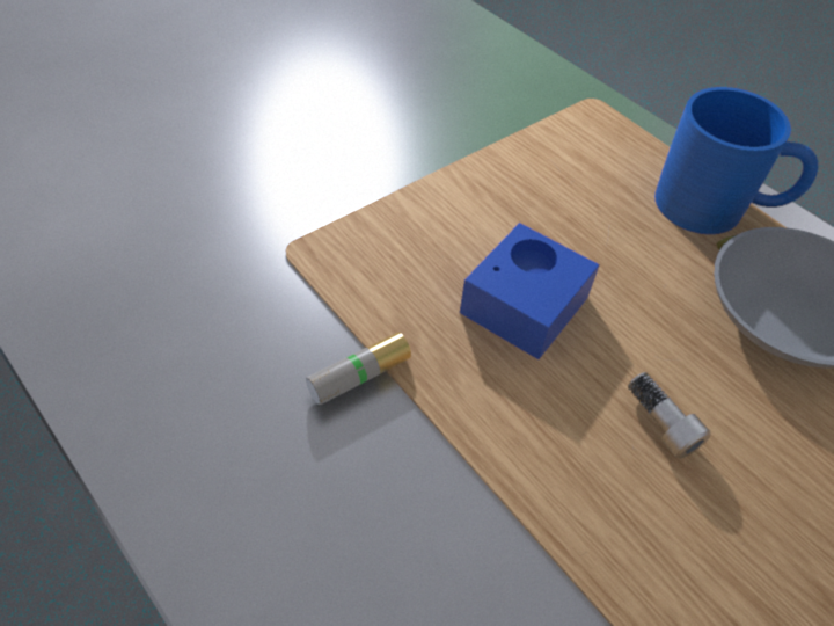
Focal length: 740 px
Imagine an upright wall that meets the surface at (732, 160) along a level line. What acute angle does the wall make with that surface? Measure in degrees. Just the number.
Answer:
0
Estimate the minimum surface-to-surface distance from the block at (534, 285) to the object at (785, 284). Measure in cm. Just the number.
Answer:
7.7
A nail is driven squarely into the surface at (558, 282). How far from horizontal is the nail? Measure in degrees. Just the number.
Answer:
90
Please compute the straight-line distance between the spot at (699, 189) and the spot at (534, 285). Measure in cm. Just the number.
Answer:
15.5
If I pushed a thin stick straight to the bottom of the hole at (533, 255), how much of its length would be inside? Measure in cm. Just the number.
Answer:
1.1
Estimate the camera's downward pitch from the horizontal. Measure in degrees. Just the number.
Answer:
51
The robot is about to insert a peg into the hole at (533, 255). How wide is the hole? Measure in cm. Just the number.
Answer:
3.1
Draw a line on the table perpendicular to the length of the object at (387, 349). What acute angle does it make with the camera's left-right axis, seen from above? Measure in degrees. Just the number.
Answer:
52
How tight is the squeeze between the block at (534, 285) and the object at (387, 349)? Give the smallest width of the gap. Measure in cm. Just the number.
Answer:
4.9
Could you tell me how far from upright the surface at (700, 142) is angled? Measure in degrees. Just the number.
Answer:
0
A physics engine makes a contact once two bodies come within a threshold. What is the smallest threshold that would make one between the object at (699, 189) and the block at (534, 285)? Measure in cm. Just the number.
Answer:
10.6
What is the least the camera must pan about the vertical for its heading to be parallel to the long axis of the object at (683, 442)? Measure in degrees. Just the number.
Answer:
33
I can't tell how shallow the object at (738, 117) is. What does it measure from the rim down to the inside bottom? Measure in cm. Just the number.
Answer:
7.9
